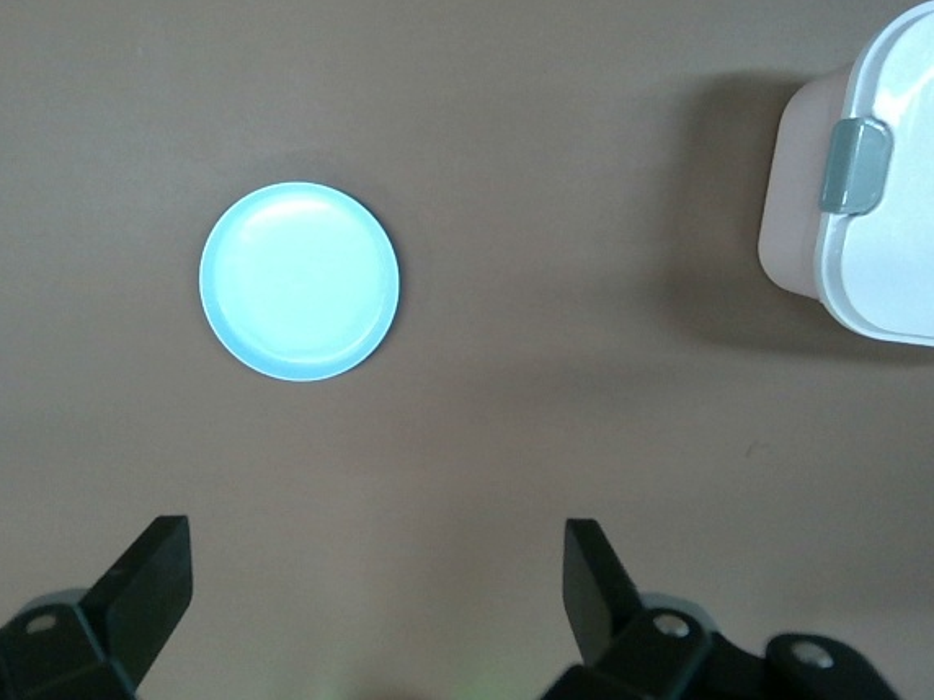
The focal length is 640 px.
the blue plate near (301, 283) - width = 18.6 centimeters
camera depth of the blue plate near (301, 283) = 60.1 centimeters
